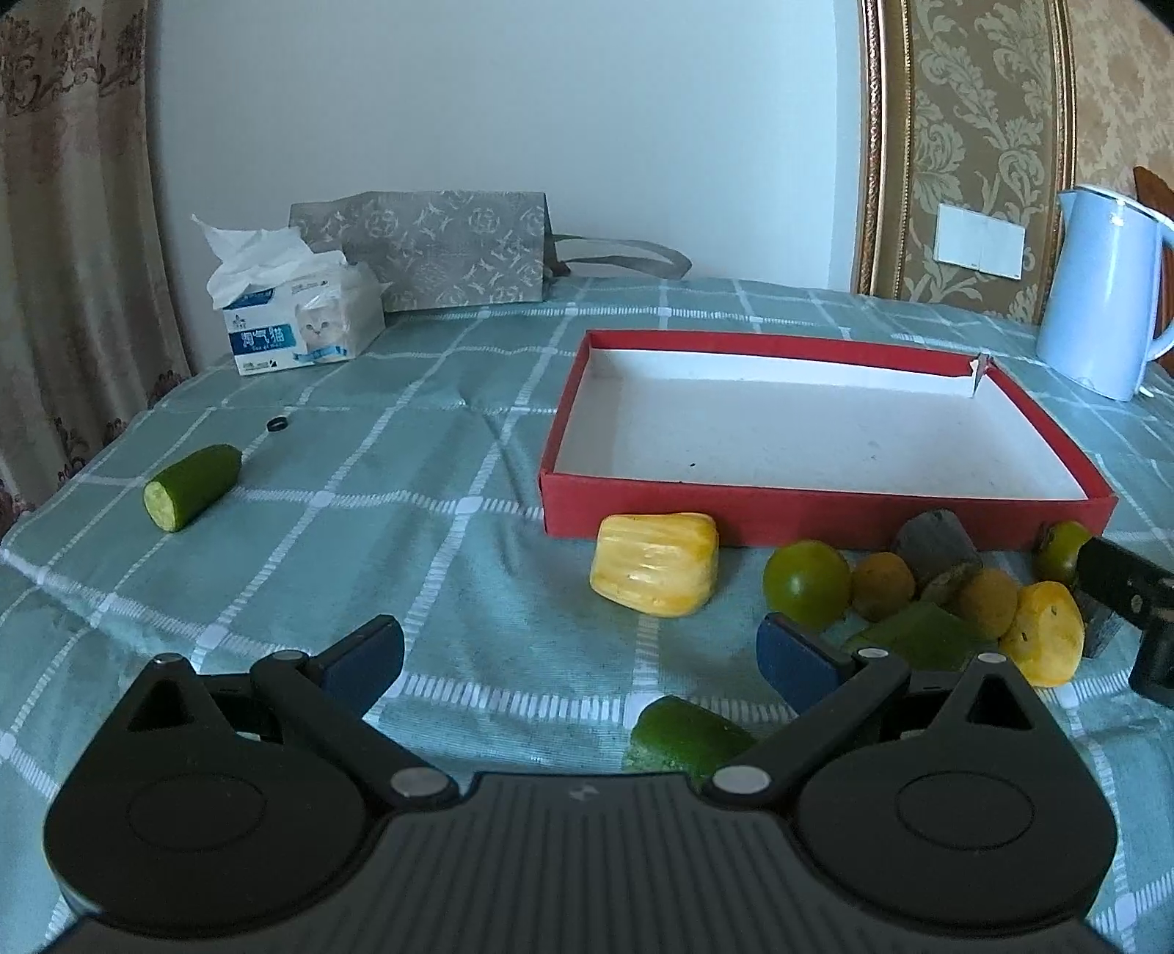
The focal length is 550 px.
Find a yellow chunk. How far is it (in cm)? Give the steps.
Position in the image: (654, 564)
Opposite edges: (591, 565), (718, 565)
Span in pixels = 718 − 591 = 127 px
Actual span ≈ 4.9 cm
Depth = focal length × actual span / span in pixels = 550 × 4.9 / 127 = 21.2 cm
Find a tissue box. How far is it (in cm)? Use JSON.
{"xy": [297, 323], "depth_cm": 42.3}
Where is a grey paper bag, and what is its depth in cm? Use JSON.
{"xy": [433, 246], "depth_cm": 51.7}
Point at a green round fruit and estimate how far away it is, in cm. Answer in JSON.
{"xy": [807, 583], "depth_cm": 18.3}
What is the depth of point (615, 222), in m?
0.771
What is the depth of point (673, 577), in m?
0.201
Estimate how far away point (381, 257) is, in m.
0.512
